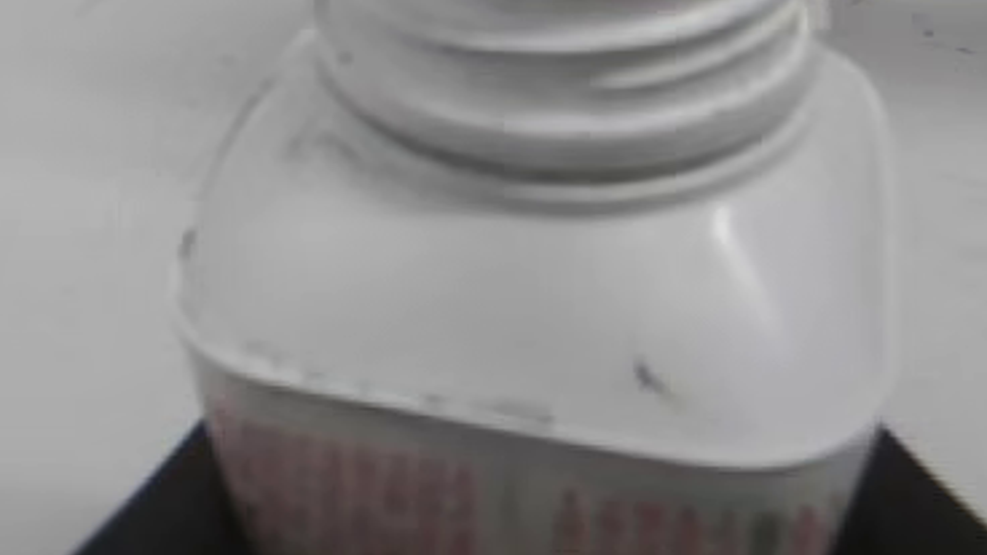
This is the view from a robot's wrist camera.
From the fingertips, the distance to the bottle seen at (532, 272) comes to 3.9cm.
